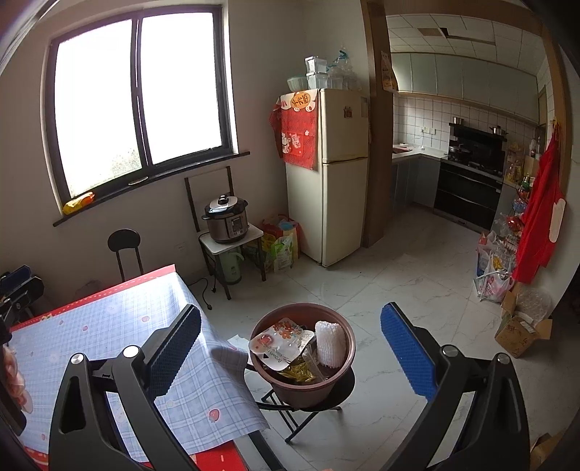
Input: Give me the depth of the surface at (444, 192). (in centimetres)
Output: Approximately 236.3 cm.
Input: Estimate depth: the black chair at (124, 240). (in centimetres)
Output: Depth: 99.0 cm.
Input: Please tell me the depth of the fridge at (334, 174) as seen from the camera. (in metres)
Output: That's 1.432 m.
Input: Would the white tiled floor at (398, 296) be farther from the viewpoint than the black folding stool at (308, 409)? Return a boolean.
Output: true
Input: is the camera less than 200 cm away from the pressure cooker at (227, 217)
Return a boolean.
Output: true
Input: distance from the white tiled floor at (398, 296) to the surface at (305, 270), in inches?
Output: Estimated: 30.9 in.
